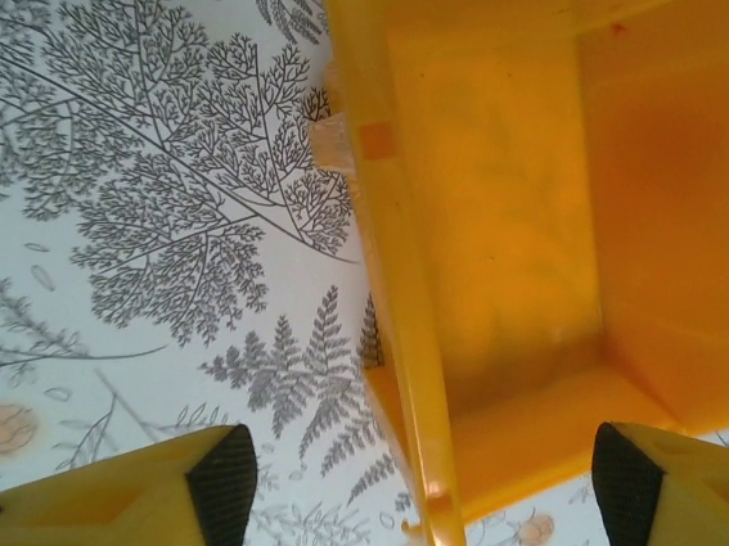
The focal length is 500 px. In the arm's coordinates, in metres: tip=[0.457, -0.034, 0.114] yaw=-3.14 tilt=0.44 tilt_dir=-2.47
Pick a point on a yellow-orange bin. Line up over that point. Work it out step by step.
Yellow-orange bin: at (399, 278)
Spot straight below the gripper: (389, 397)
Error right in the picture ≈ 0.002 m
Error up in the picture ≈ 0.028 m
Picture right, in the arm's axes = (cos(yaw), sin(yaw)) = (cos(-3.14), sin(-3.14)) = (-1.000, -0.002)
Picture up, in the arm's axes = (-sin(yaw), cos(yaw)) = (0.002, -1.000)
Move = error right × picture right + error up × picture up = 0.002 × (-1.000, -0.002) + 0.028 × (0.002, -1.000) = (-0.002, -0.028) m
Goal = tip + move = (0.457, -0.034) + (-0.002, -0.028) = (0.455, -0.062) m
Length of the move = √((-0.002)² + (-0.028)²) = 0.028 m
Lined up before the move (within 0.02 m)? 0.028 ≥ 0.02, so no
